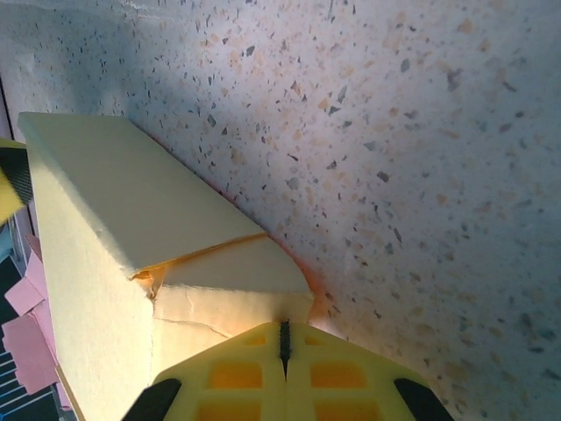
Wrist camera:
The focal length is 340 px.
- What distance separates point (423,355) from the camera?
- 79 mm
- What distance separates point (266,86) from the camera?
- 95 mm
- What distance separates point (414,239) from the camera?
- 74 mm
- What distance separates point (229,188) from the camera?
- 117 mm
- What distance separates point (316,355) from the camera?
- 71 mm
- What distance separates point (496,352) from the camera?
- 67 mm
